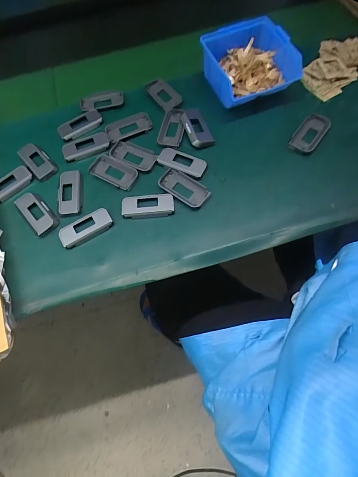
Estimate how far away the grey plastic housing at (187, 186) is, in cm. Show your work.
Edges: (163, 174), (205, 202)
Actual span ≈ 7.4 cm
Span in the image = √((205 − 163)² + (202 − 174)²) = 50 px
Focal length ≈ 300 px
Depth = focal length × actual span / span in the image = 300 × 7.4 / 50 = 44.4 cm
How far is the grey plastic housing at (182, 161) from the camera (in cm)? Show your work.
Edges: (160, 153), (205, 171)
Actual span ≈ 7.5 cm
Span in the image = √((205 − 160)² + (171 − 153)²) = 48 px
Depth = focal length × actual span / span in the image = 300 × 7.5 / 48 = 46.9 cm
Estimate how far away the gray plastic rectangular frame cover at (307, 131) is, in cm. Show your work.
Edges: (323, 116), (297, 151)
Actual span ≈ 6.7 cm
Span in the image = √((323 − 297)² + (151 − 116)²) = 44 px
Depth = focal length × actual span / span in the image = 300 × 6.7 / 44 = 45.7 cm
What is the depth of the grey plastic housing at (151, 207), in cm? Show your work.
Edges: (121, 209), (174, 204)
Actual span ≈ 7.8 cm
Span in the image = √((174 − 121)² + (209 − 204)²) = 53 px
Depth = focal length × actual span / span in the image = 300 × 7.8 / 53 = 44.2 cm
